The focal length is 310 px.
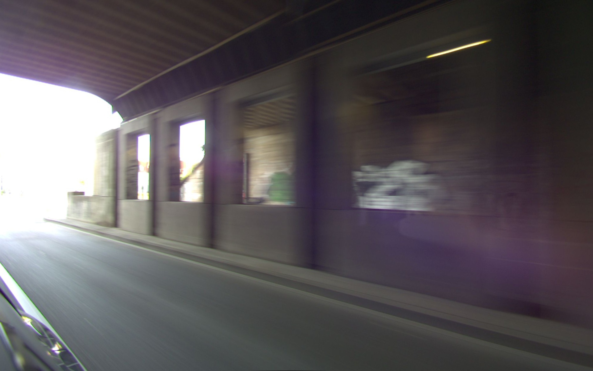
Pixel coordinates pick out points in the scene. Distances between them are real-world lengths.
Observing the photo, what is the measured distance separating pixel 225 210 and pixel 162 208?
3110 mm

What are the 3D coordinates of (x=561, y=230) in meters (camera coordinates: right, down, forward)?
(2.95, 0.49, 3.38)

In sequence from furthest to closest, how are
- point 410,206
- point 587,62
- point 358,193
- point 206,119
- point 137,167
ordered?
point 137,167 > point 206,119 > point 358,193 > point 410,206 > point 587,62

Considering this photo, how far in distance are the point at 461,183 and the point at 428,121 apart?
222 cm

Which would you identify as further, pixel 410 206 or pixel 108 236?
pixel 108 236

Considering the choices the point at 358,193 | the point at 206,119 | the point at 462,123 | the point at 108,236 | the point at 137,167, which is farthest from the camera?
the point at 137,167

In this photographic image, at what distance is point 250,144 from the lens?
733 centimetres

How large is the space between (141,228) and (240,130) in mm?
5418

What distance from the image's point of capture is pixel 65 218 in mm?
15603

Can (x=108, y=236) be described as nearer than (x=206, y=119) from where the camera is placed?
No

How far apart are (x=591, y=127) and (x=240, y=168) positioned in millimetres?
5805

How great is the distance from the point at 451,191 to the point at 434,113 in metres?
2.52

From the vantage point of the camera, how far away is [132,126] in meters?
10.7

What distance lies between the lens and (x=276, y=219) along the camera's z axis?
6.01 m

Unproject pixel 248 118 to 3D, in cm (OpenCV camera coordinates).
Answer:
(-104, -151, 729)

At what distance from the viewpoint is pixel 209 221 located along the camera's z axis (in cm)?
767

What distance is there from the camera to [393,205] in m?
4.76

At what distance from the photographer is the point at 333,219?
511cm

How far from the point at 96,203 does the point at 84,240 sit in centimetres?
443

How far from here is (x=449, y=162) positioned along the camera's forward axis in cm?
979

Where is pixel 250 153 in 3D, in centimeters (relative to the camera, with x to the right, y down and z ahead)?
(-98, -72, 729)

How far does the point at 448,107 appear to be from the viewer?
9814mm

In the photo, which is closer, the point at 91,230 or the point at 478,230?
the point at 478,230
